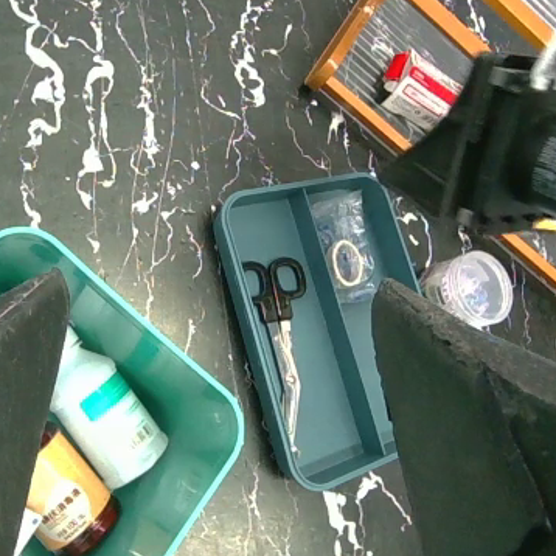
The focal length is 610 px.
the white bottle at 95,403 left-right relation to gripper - left
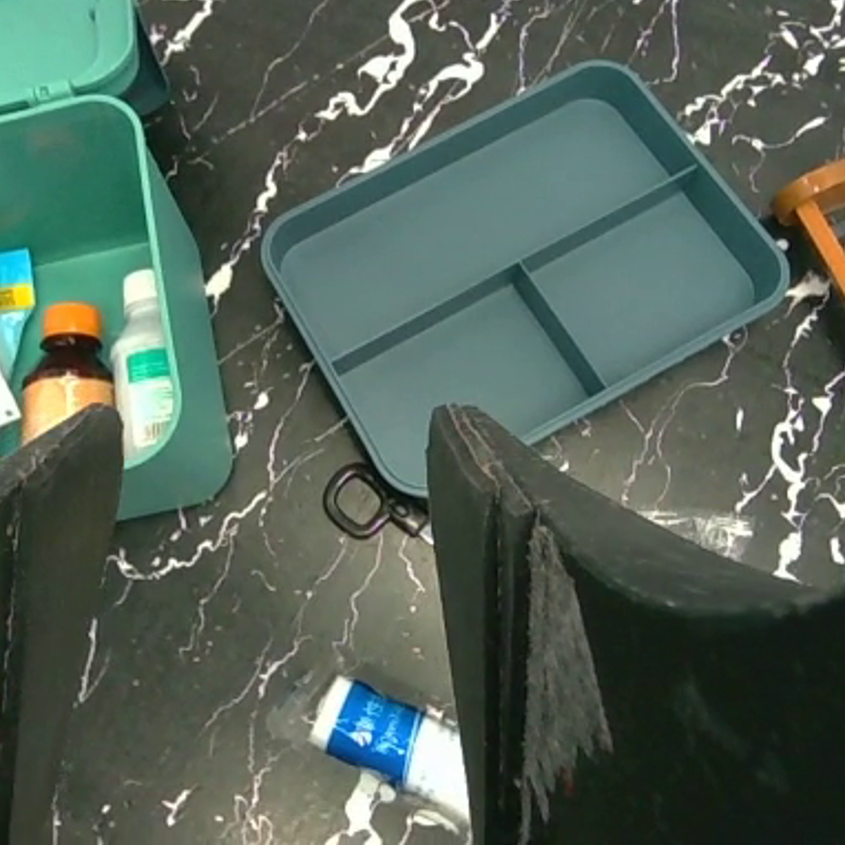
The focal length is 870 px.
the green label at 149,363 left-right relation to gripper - left
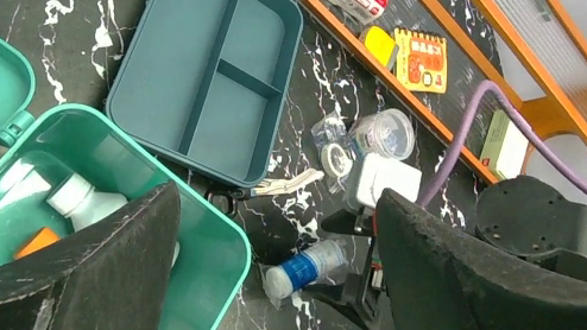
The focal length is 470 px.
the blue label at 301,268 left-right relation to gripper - right
